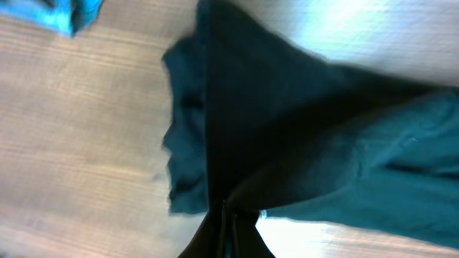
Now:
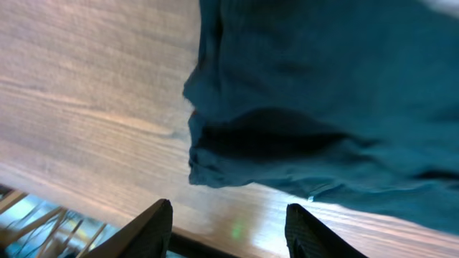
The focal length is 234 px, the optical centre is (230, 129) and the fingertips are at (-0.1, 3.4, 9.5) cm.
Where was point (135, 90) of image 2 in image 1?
[125, 143]
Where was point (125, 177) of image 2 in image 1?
[112, 221]
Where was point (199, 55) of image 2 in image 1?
[172, 117]
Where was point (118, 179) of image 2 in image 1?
[106, 224]
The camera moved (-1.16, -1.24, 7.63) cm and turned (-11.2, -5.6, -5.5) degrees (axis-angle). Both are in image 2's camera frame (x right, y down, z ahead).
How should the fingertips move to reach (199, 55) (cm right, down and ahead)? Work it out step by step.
Same point in image 1: (172, 117)
Lens distortion: small
Corrected for the turn = (172, 117) rotated by (11.2, 5.6, 5.5) degrees = (198, 66)
Parallax in y = 66 - 55 = 11 px
Pixels from centre = 66 - 129 = -63 px
Depth = (focal length * move down - pixels from centre * move ahead) / parallax = (234 * (-1.24) - (-63) * 7.63) / 11 = (-290.16 - (-480.69)) / 11 = 190.53 / 11 = 17.3 cm
Right of the camera = (x - centre x) * depth / focal length = (199 - 230) * 17.3 / 234 = -2.3 cm
Down from the camera = (y - centre y) * depth / focal length = (55 - 129) * 17.3 / 234 = -5.5 cm
From the fingertips = (right, down, depth) - fingertips = (-2.3, -5.5, 17.3) - (-0.1, 3.4, 9.5) = (-2.2, -8.9, 7.8) cm
If I closed now, would that point be between the fingertips? no
